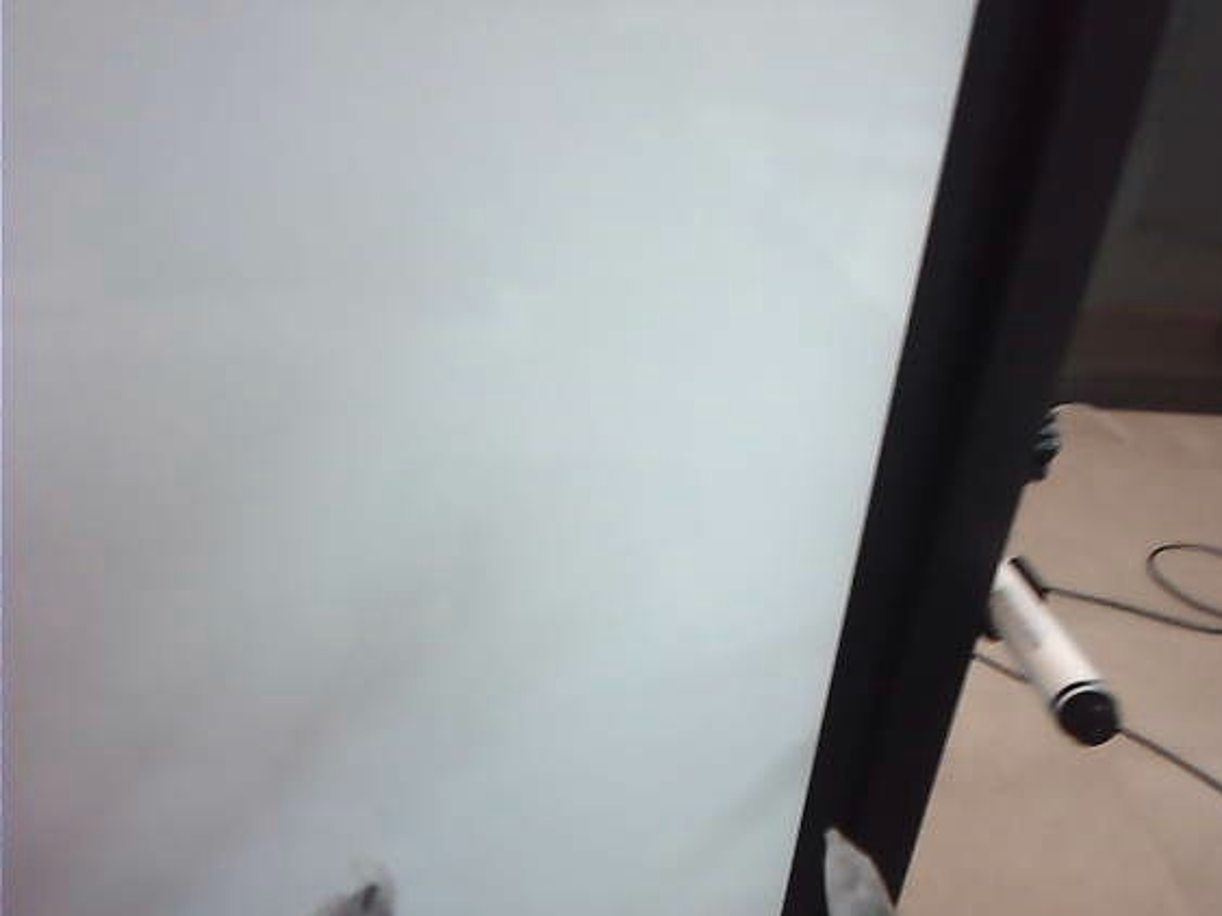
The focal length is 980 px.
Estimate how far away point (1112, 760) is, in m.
1.470
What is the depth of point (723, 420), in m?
0.253
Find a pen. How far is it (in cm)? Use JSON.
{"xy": [1051, 652], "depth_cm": 25.6}
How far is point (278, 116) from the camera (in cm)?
20.5
